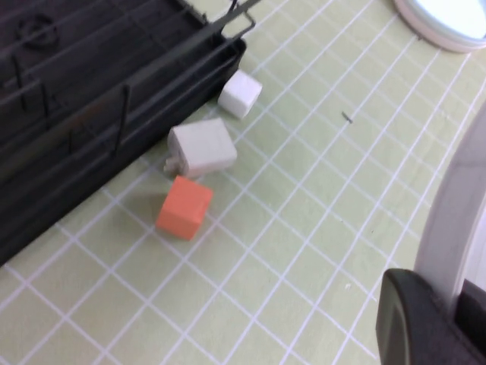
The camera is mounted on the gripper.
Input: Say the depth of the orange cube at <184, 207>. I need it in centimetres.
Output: 39.2 centimetres
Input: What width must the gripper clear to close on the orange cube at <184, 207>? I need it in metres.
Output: 0.036 metres
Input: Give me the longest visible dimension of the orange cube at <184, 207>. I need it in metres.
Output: 0.051 metres
